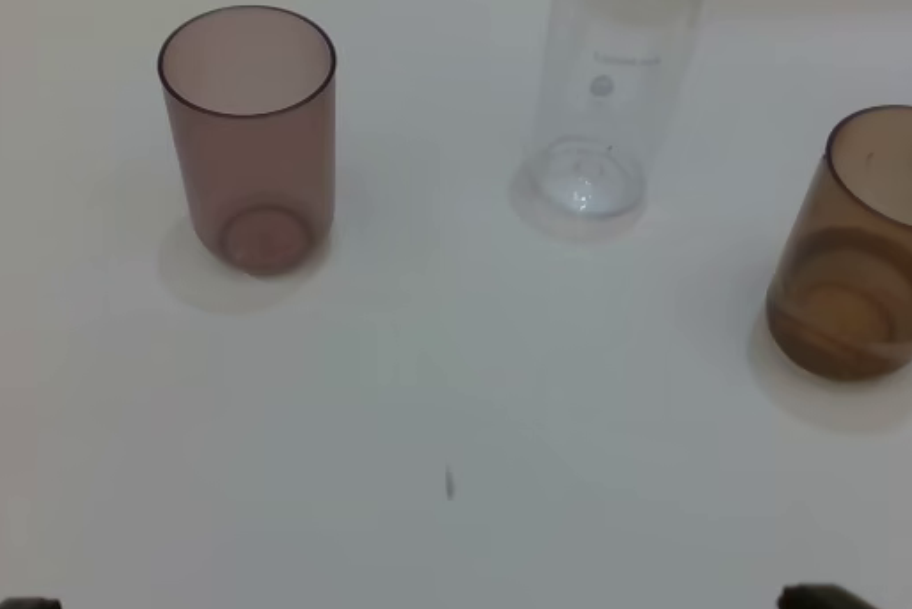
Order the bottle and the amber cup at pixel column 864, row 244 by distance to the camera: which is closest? the amber cup
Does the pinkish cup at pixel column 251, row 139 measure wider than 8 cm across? no
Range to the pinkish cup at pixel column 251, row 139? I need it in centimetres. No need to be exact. 40 cm
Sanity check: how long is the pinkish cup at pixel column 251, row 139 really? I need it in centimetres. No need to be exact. 11 cm
